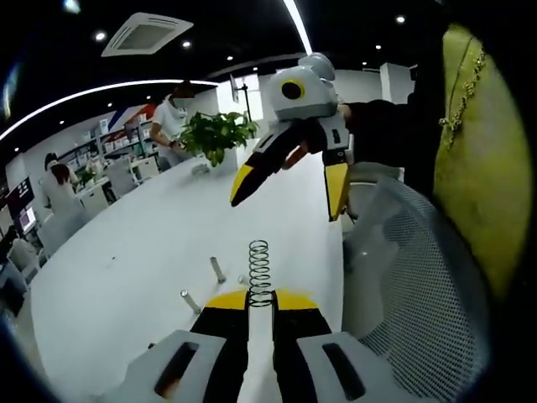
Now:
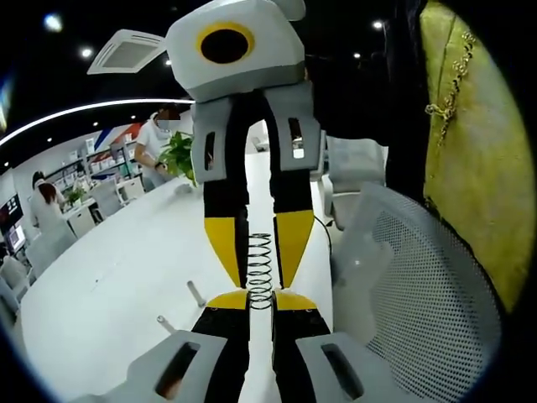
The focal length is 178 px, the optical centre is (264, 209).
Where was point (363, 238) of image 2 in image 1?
[376, 228]
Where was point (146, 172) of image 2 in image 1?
[162, 151]
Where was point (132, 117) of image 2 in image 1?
[148, 97]
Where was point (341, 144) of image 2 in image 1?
hidden
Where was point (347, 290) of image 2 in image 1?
[357, 278]
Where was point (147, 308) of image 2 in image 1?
[165, 284]
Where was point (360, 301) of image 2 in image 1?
[369, 287]
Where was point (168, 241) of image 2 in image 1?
[187, 219]
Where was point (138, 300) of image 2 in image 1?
[157, 276]
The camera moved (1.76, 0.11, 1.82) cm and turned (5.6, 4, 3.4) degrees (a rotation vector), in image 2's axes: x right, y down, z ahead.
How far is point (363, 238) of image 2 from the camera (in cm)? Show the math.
Match in image 1: (376, 228)
Lens distortion: too large to triangulate
Depth by eye ≈ 25.0 cm
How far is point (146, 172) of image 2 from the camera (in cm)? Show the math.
Match in image 1: (162, 151)
Lens distortion: too large to triangulate
Depth by eye ≈ 127.4 cm
